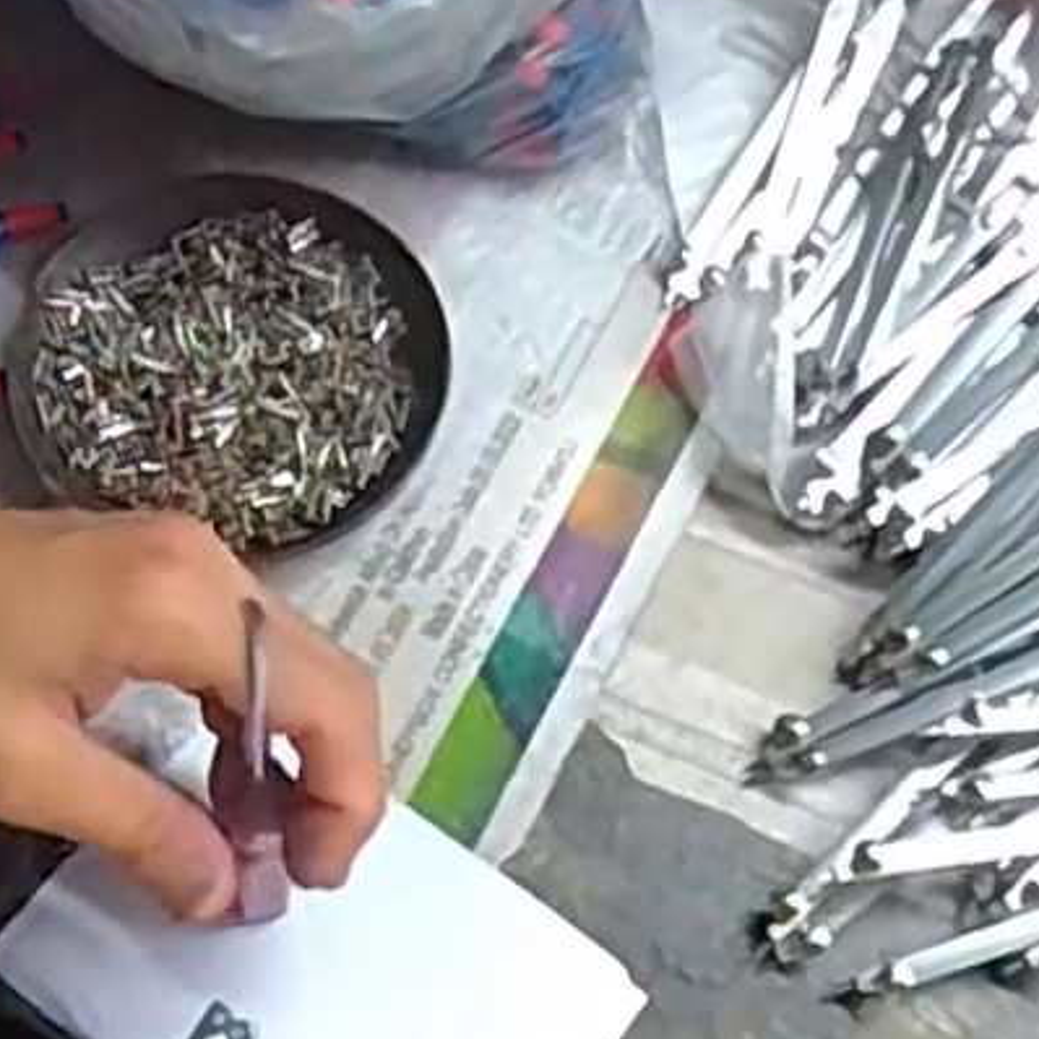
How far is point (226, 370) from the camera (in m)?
0.447
